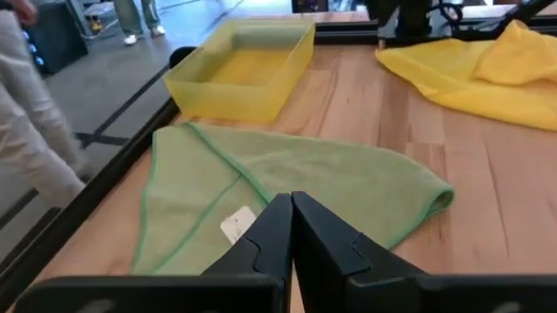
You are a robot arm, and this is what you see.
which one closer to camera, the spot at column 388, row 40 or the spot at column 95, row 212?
The spot at column 95, row 212
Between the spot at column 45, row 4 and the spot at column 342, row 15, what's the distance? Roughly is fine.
3245mm
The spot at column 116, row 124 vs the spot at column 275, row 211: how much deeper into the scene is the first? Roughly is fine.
2122mm
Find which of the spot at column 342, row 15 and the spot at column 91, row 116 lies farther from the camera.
The spot at column 91, row 116
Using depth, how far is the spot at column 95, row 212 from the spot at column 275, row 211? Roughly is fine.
399mm
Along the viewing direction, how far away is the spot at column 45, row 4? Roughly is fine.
2912mm
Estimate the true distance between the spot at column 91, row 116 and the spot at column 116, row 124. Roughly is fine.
287mm
